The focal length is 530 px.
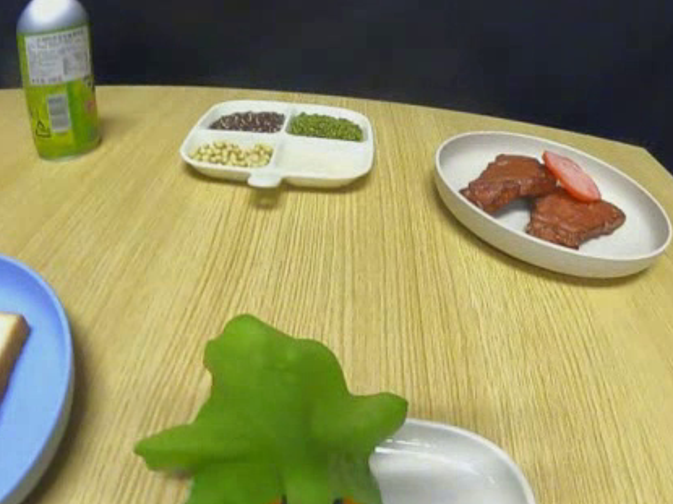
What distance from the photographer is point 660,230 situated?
36.4cm

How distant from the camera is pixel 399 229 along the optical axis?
1.218 feet

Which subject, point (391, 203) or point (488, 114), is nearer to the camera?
point (391, 203)

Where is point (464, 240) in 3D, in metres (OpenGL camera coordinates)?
(0.089, 0.010, -0.365)

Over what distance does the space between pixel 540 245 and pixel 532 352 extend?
86 mm

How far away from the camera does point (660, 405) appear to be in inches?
9.70

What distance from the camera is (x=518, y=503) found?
0.612ft

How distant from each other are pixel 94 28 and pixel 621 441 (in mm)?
801

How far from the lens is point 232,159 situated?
1.373 feet

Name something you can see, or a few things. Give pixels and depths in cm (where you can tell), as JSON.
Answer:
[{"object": "round wooden table", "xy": [174, 219], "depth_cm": 36.1}, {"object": "white tray", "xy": [472, 496], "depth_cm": 19.5}, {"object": "white plate", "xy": [617, 243], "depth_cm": 37.5}, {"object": "green bottle", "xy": [55, 85], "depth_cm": 38.1}, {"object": "leafy greens", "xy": [274, 422]}]

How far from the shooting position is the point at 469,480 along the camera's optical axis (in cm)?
20.2

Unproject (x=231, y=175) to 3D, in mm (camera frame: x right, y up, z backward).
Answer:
(-81, 68, -402)

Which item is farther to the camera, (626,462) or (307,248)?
(307,248)

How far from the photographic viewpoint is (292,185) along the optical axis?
1.360 feet

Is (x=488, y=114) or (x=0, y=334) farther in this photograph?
(x=488, y=114)

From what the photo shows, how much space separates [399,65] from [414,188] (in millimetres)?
301

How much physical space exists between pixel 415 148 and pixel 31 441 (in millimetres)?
424

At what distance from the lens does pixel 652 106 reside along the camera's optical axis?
0.613 meters
